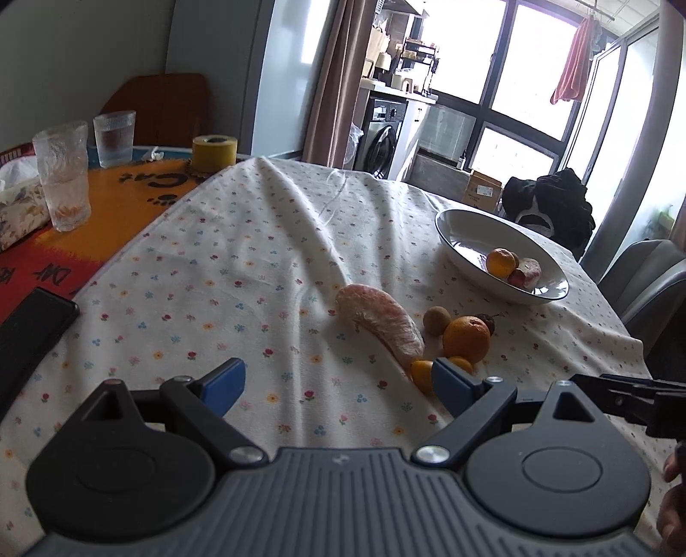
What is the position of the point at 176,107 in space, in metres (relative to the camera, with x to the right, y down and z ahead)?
(-0.546, -0.599, 0.847)

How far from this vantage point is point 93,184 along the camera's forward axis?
0.389 m

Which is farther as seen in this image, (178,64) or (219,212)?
(178,64)

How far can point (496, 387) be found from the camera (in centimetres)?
8.9

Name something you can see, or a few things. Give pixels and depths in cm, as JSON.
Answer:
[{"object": "flowered tablecloth", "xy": [240, 266], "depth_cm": 29.5}]

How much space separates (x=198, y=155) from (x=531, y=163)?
111.76 inches

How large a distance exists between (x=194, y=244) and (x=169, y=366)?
154mm

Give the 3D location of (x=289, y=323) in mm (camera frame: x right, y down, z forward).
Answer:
(-39, 30, 251)

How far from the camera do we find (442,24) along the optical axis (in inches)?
79.76

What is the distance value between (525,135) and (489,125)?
0.333 metres

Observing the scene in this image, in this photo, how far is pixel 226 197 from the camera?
1.311ft

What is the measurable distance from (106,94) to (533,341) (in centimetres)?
140.1

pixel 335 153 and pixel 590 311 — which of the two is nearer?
pixel 590 311

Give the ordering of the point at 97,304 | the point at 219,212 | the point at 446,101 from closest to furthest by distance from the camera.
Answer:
the point at 97,304, the point at 219,212, the point at 446,101

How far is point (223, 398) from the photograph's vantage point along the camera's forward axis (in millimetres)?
110

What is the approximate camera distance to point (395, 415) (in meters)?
0.205

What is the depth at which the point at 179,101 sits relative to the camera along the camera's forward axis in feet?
2.776

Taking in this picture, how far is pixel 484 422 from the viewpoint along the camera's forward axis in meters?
0.070
